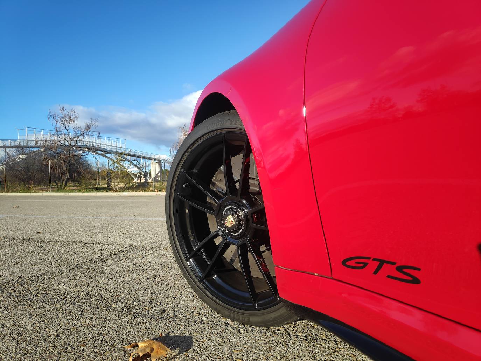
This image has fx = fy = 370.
What's the z-distance of the wheel center cap @ x=234, y=220 from the camera (cm)? 117.7 cm, roughly.
Judging by depth only, is the spot at x=463, y=50 nearer to the viewer than the wheel spoke @ x=228, y=169? Answer yes or no. yes
Roughly how far is the wheel spoke @ x=228, y=169 from the wheel center cap @ x=234, y=220 in the actual scene (cm)? ~18.0 cm
camera to the spot at x=392, y=224 distance pls
Measure in cm. About 76.0 cm from the camera.
Using depth, how far is the spot at x=346, y=45 from the spot at x=452, y=143 (cm)? It comes to 32.4 cm.
How far do you reckon the spot at x=463, y=50 is from the spot at x=392, y=224 (cm)? Best guess: 34.7 cm.
